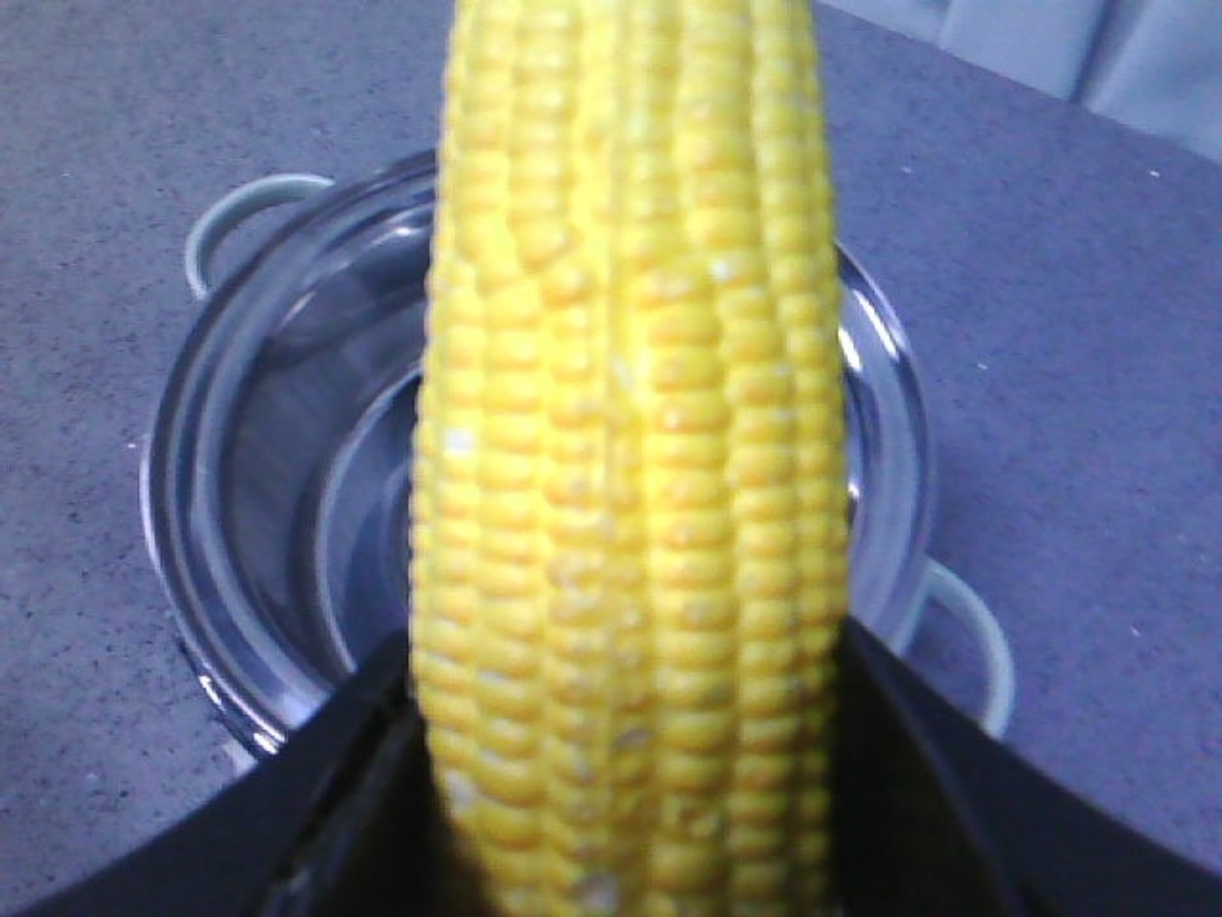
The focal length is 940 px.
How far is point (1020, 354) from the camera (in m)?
0.457
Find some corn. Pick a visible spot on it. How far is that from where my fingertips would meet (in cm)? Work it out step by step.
Where the fingertips would meet: at (629, 694), depth ≈ 11.7 cm
Corn: at (631, 539), depth ≈ 8.0 cm
Ahead = object depth − fingertip depth = 8.0 − 11.7 = -3.7 cm
Right of the fingertips ≈ -0.1 cm
Down from the fingertips ≈ -2.3 cm
Total distance = √(ahead² + right² + down²) = √((-3.7)² + (-0.1)² + (-2.3)²) = 4.4 cm
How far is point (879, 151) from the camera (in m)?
0.526
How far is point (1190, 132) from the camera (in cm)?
52.2
